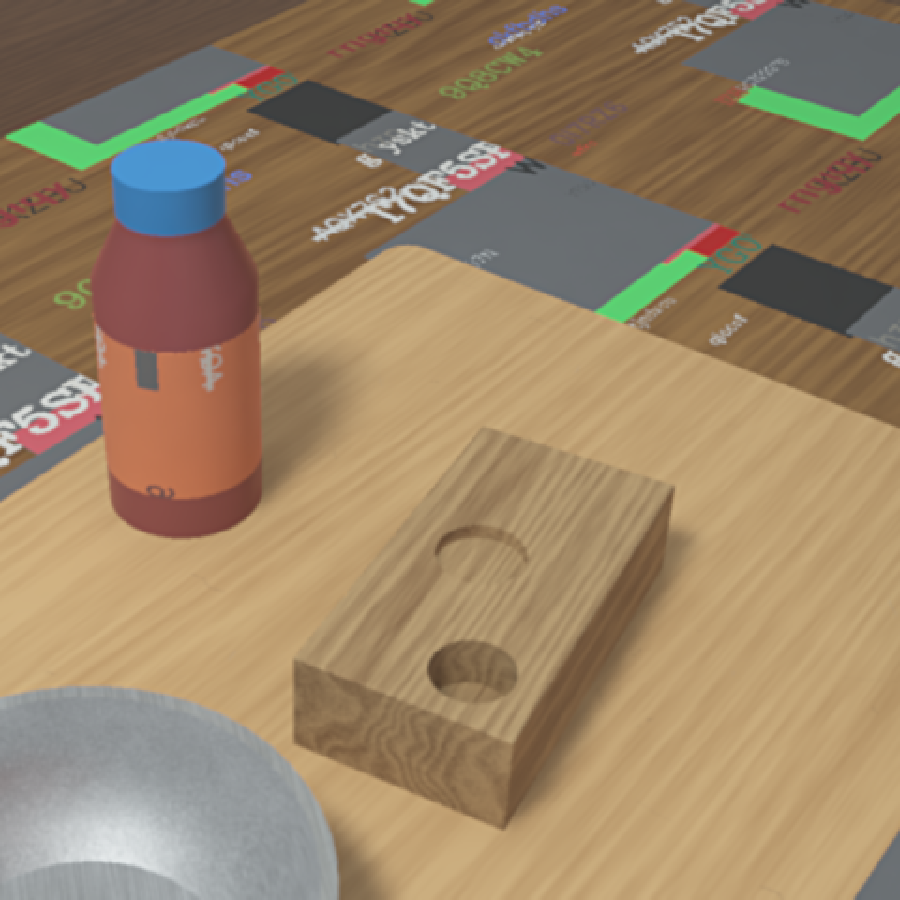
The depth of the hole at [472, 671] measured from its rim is 1.4 centimetres.
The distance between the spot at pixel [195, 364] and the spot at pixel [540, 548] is 10.5 centimetres.
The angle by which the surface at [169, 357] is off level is 89°.
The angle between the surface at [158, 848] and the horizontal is 39°.
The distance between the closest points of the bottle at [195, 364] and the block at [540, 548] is 5.7 centimetres.
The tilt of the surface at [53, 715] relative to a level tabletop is 87°.
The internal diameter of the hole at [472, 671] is 2.2 centimetres.
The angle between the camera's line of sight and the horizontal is 36°.
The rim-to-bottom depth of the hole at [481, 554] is 0.4 centimetres.
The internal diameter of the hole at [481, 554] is 2.4 centimetres.
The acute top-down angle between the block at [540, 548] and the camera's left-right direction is 65°.
